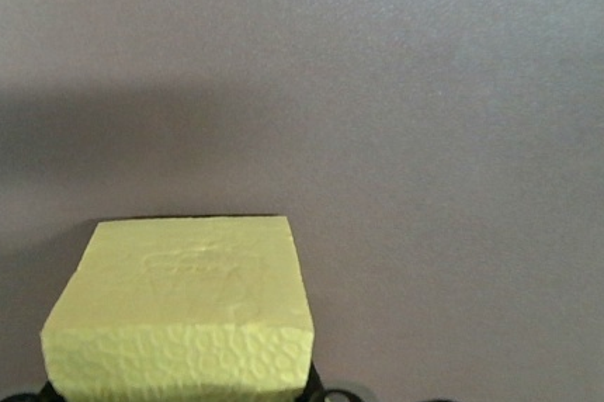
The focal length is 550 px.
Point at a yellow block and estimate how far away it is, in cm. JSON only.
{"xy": [176, 338], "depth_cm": 10.9}
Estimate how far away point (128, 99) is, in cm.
17.4
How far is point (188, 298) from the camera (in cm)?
11.8
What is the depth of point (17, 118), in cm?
17.8
